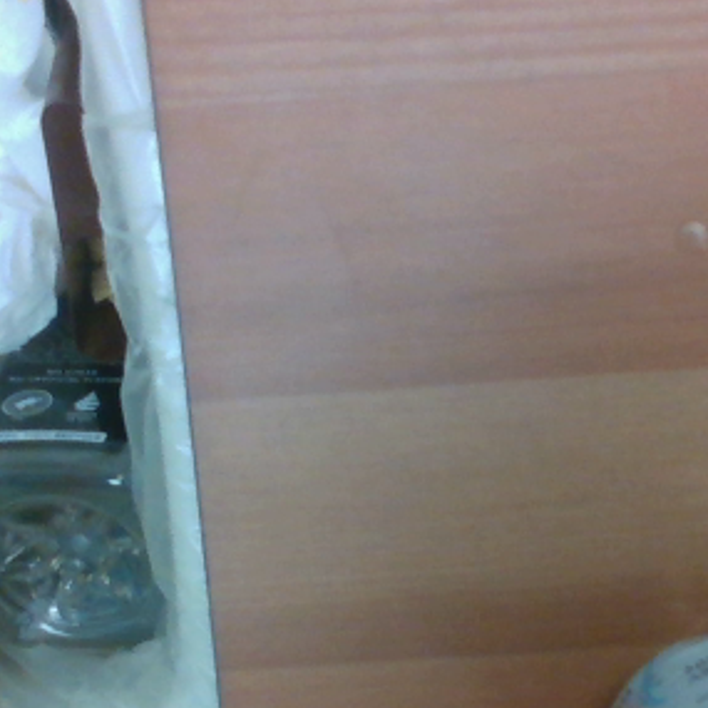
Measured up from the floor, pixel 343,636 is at 0.0 cm.
